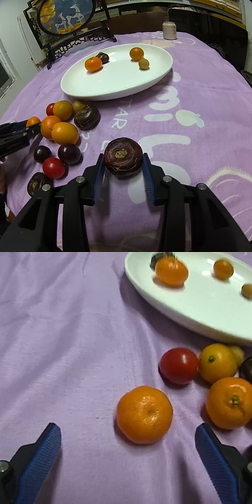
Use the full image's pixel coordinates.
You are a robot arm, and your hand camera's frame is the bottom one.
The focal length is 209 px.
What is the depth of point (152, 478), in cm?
12.3
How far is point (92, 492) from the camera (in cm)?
11.4
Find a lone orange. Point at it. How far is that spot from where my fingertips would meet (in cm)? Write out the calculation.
Where the fingertips would meet: at (126, 424), depth: about 13.1 cm
Lone orange: at (144, 413), depth: about 12.6 cm
Forward = object depth - fingertip depth = 12.6 - 13.1 = -0.5 cm
Right of the fingertips: about 1.1 cm
Down from the fingertips: about -0.8 cm
Distance = sqrt(forward^2 + right^2 + down^2) = sqrt((-0.5)^2 + 1.1^2 + (-0.8)^2) = 1.4 cm
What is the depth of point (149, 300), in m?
0.203
